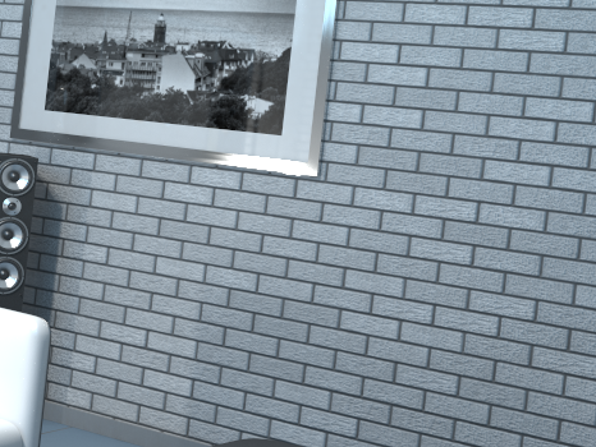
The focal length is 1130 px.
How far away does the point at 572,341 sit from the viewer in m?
3.53

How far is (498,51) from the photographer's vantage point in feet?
12.0

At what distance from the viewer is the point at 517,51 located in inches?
142

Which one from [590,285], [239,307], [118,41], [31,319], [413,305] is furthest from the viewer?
[118,41]

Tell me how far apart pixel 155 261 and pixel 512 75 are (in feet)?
5.19

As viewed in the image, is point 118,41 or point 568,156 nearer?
point 568,156

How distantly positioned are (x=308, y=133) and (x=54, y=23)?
131 centimetres

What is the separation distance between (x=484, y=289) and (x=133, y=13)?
5.86ft

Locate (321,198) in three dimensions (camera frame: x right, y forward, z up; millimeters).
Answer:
(84, 4006, 88)

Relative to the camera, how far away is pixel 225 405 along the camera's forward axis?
13.8 feet

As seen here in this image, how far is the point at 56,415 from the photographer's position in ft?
15.2

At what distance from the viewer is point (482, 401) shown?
12.1 ft

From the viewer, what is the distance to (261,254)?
4.14 metres

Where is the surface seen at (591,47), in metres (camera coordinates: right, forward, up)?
(0.92, 3.49, 0.55)

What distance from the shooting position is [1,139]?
4.82 meters

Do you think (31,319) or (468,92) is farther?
(468,92)

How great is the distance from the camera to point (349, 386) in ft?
13.0

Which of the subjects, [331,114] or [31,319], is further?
[331,114]

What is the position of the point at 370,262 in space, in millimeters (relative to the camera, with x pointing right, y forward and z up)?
(249, 3906, -134)

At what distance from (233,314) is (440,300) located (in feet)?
2.75

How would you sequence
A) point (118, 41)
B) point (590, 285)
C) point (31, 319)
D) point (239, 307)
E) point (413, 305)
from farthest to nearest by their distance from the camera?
point (118, 41)
point (239, 307)
point (413, 305)
point (590, 285)
point (31, 319)

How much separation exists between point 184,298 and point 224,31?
1.01 meters

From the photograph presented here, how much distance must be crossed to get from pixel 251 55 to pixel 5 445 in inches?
67.1
